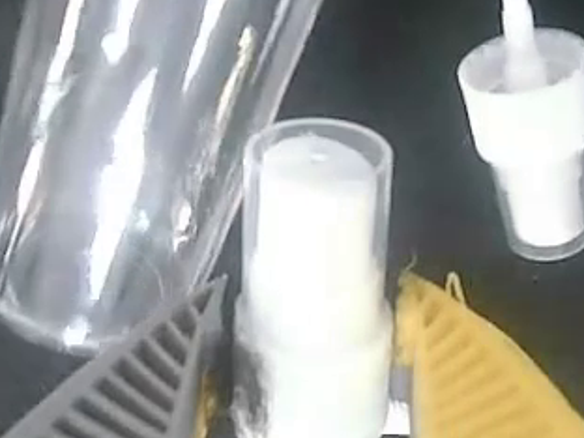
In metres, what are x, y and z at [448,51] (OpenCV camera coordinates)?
(0.031, -0.034, 0.167)

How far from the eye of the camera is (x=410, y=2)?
162 millimetres

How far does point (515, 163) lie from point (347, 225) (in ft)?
0.189

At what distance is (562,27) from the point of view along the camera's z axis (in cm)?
16.3

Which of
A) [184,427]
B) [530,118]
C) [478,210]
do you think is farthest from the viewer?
[478,210]

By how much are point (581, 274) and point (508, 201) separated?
0.040m

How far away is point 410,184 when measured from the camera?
0.183 metres

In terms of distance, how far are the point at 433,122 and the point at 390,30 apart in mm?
22

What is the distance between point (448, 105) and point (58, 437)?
10.7 centimetres

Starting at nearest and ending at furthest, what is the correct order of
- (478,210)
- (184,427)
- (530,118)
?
(184,427) < (530,118) < (478,210)

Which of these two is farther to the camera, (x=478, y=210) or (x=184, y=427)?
(x=478, y=210)

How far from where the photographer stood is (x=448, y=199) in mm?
184

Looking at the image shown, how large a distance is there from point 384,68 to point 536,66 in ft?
0.111

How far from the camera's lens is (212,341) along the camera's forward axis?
0.120 m

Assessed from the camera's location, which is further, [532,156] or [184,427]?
[532,156]

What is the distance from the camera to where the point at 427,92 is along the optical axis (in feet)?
0.563

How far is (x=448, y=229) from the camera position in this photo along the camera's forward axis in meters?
0.188

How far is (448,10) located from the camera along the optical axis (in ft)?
0.535

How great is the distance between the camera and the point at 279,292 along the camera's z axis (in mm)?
114

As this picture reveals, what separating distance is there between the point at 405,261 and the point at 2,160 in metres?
0.090

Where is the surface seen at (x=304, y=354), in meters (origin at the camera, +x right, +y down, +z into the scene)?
(0.002, 0.019, 0.117)

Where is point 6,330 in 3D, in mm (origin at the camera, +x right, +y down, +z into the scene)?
(-68, 26, 210)
